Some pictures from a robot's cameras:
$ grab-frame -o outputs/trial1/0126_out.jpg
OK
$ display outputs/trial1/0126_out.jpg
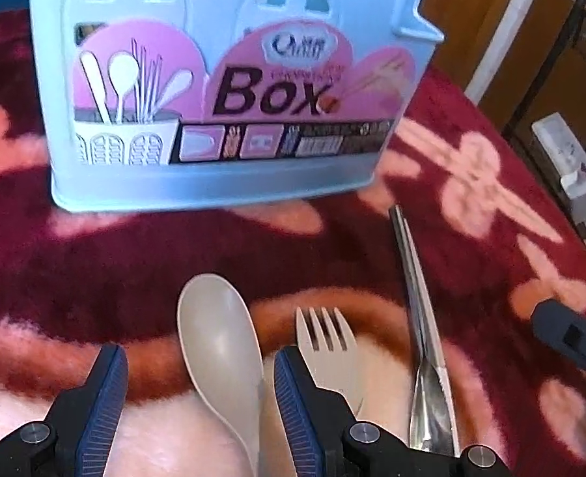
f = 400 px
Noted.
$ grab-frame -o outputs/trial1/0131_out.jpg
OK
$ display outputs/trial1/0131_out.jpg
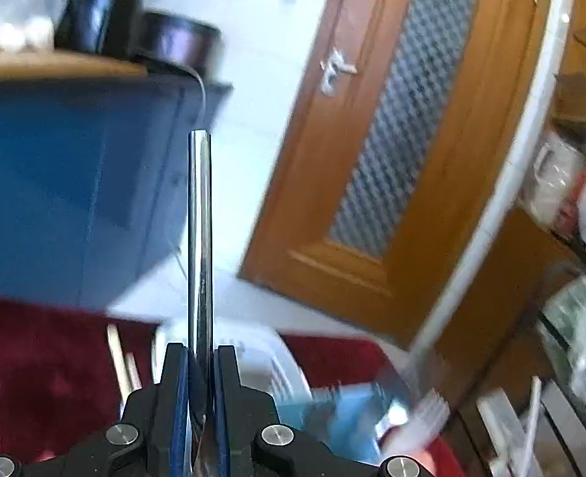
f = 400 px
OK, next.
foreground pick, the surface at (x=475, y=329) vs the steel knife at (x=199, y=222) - the steel knife at (x=199, y=222)
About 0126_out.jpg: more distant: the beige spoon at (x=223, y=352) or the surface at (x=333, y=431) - the beige spoon at (x=223, y=352)
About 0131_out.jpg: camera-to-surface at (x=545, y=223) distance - 115.6 cm
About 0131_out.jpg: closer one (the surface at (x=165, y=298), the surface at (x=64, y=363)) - the surface at (x=64, y=363)
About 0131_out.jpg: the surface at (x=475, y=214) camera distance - 152.2 cm
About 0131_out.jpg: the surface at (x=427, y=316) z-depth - 169.2 cm
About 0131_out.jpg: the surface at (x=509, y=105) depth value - 136.7 cm
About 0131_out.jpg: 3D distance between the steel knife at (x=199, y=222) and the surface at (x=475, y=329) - 142.5 cm
